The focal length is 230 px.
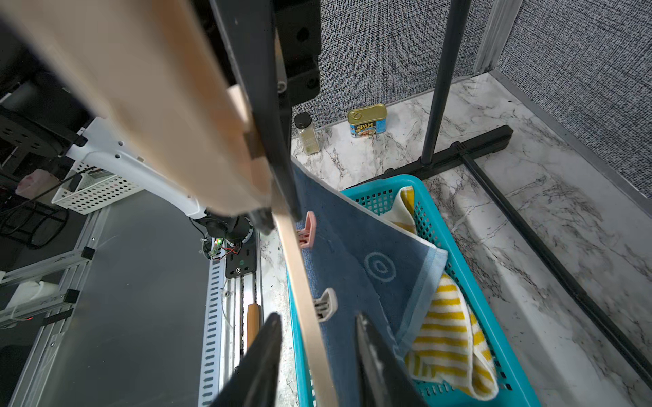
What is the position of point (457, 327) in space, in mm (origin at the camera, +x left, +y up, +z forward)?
(-183, -159, 298)

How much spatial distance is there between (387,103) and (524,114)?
1.157ft

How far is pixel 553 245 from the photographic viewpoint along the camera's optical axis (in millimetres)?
401

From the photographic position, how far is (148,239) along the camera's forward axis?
0.631 meters

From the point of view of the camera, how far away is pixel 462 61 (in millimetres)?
672

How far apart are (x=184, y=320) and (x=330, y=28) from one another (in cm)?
70.9

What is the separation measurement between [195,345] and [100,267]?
39.4 centimetres

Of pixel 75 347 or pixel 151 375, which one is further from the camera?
pixel 75 347

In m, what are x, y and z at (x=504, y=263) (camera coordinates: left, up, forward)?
(-0.333, -0.110, 0.405)

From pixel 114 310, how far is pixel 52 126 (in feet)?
1.525

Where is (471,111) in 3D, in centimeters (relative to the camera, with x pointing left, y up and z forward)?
(-40.1, 21.1, 59.3)

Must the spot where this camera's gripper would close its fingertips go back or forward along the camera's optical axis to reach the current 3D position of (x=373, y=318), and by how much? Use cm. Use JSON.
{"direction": "forward", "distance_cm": 16.0}

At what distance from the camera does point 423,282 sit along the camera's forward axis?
0.331 meters

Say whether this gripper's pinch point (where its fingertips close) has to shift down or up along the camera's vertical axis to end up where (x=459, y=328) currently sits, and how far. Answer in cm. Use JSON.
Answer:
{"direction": "down", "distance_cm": 10.8}

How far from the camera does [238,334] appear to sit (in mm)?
450

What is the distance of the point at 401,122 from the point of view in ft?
2.057

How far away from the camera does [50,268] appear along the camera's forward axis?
0.641m

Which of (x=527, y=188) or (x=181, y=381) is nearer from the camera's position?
(x=181, y=381)

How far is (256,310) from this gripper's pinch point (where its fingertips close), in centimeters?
41.1

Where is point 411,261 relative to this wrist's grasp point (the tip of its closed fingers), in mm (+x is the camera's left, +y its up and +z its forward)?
(-141, -40, 249)

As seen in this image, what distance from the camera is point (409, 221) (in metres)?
0.406

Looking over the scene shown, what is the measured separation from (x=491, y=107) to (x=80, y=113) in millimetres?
816

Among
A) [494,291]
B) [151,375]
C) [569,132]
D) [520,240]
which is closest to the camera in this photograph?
[494,291]

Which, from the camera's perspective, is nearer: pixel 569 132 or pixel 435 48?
pixel 569 132

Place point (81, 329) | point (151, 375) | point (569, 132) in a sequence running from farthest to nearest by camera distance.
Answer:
point (81, 329) > point (569, 132) > point (151, 375)

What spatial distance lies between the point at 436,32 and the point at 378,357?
0.764 meters

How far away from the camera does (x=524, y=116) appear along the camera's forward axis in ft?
1.787
